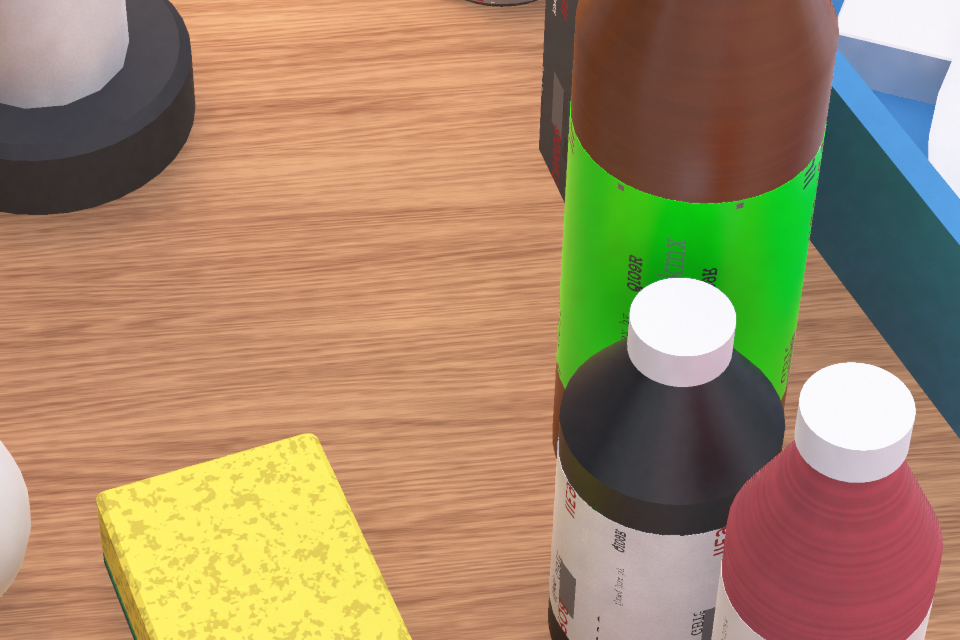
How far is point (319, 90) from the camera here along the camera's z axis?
1.08m

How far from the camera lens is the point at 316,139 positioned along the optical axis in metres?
1.06

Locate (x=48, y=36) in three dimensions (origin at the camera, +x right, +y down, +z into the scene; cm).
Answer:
(-14.9, -9.8, 99.7)

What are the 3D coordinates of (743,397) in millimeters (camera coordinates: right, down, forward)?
(75, 22, 825)

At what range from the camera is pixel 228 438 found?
0.96 meters

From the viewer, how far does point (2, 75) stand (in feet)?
3.32

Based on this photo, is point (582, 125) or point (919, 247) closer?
point (582, 125)

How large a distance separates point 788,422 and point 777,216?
0.472 feet

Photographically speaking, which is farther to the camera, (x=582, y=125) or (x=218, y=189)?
(x=218, y=189)

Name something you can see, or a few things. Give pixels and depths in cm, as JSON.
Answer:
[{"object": "bottle", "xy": [655, 469], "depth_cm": 81.9}]

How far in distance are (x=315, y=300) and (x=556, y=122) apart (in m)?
0.11

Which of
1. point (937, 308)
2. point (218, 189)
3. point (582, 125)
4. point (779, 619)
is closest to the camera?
point (779, 619)

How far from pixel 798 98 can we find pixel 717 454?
4.07 inches

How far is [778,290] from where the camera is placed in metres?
0.87

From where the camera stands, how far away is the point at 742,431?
82.4 cm

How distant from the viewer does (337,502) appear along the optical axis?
2.962 ft

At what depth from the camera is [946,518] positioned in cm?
94.7
